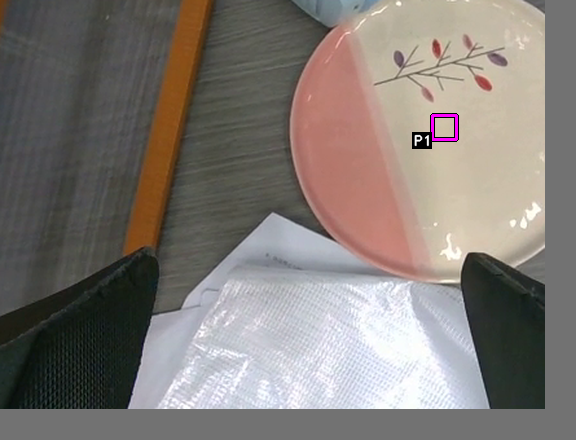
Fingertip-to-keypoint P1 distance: 236 mm.
